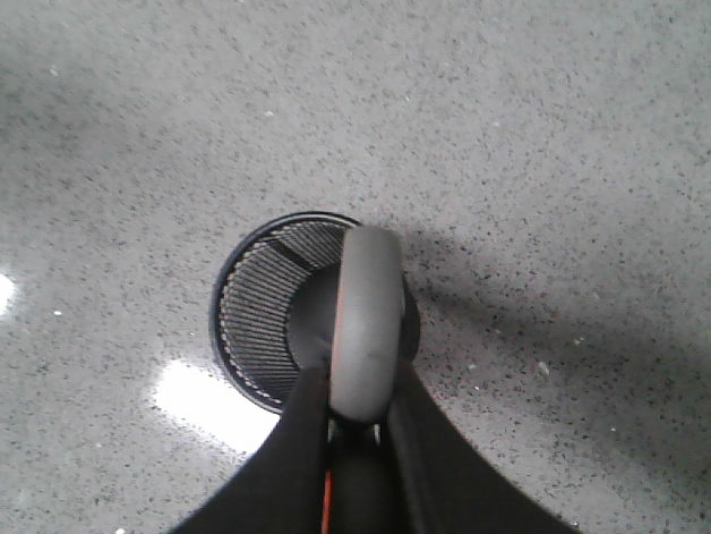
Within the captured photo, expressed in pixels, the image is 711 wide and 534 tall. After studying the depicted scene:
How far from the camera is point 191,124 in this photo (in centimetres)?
37.9

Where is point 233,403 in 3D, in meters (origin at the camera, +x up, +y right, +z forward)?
(-0.081, -0.073, 0.334)

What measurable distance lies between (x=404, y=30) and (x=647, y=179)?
17.8 centimetres

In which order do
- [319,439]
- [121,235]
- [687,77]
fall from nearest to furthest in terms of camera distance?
[319,439] → [687,77] → [121,235]

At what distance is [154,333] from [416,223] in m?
0.18

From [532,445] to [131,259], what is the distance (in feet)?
0.88

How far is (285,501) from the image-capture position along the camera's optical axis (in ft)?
0.23

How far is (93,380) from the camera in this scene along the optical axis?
1.159 ft

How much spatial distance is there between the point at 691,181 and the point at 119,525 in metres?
0.38

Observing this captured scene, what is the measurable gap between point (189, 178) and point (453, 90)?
182 millimetres

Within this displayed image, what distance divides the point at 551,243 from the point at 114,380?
0.28 metres

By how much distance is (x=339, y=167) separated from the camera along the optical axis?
0.35 meters

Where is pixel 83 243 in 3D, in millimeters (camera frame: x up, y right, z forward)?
(16, -183, 375)

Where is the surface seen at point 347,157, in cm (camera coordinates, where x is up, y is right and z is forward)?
(7.0, -0.5, 35.3)

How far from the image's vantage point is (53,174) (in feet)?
1.28

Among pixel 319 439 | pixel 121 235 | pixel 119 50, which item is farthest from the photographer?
pixel 119 50

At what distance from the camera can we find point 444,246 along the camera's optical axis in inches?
13.02

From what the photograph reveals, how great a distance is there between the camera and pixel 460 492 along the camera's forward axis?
2.73 inches

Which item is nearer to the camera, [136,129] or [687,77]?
[687,77]

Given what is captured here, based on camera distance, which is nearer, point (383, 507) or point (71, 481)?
point (383, 507)

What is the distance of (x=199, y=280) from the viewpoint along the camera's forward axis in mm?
354

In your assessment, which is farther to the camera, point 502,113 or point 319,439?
point 502,113

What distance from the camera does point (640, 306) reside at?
0.30 metres
